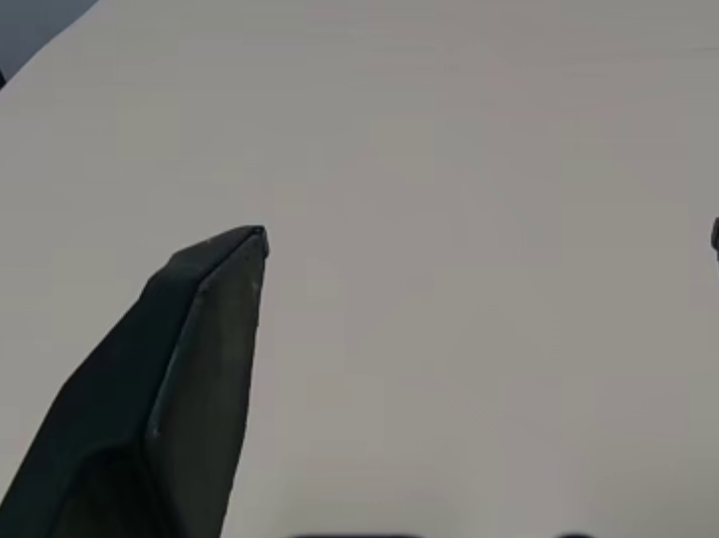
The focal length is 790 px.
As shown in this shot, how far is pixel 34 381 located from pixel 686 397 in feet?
0.664

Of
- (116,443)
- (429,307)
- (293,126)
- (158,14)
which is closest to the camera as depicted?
(116,443)

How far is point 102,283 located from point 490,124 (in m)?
0.179

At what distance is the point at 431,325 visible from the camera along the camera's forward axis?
0.846 ft

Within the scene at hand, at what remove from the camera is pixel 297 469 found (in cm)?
22.4

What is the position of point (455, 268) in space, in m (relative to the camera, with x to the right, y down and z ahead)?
(0.035, -0.001, 0.279)

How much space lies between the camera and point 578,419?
219mm

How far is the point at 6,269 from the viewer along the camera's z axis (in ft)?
1.048

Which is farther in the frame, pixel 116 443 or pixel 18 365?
pixel 18 365

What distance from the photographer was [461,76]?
39.7 cm

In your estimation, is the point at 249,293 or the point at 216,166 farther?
the point at 216,166

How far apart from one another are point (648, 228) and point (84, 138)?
276 millimetres

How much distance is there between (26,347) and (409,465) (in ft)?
0.471

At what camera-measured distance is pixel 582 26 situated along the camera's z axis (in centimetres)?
42.5

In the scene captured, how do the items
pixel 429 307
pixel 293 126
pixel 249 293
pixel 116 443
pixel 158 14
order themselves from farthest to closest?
pixel 158 14
pixel 293 126
pixel 429 307
pixel 249 293
pixel 116 443

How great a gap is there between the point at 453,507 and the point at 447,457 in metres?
0.016

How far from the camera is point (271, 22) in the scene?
49.4cm

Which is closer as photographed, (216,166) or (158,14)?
(216,166)

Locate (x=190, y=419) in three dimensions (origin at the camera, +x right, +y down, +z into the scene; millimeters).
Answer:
(-19, 17, 94)

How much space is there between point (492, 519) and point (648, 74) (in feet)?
0.845

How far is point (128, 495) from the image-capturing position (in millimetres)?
86

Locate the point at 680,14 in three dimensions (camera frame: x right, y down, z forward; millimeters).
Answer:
(181, -143, 419)

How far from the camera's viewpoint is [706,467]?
200mm
